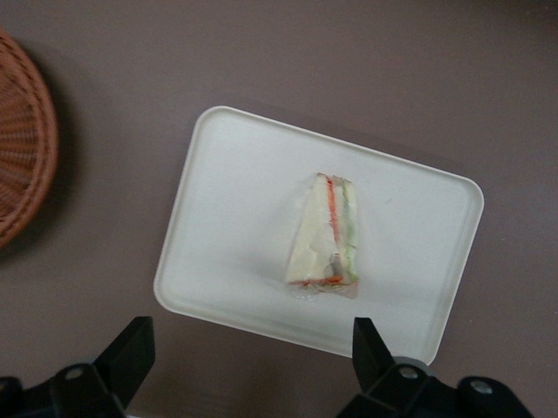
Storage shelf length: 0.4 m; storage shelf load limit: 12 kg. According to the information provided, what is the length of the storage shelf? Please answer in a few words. 0.4 m
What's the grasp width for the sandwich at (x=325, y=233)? Maybe 0.075 m.
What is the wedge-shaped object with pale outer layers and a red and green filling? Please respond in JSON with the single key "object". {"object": "sandwich"}
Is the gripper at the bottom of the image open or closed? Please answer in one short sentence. The gripper is open.
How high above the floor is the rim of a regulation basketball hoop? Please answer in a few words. 10 feet (about 3.05 metres)
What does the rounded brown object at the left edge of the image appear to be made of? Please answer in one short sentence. It appears to be made of woven wicker.
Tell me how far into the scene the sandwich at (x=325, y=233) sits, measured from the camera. About 0.417 m.
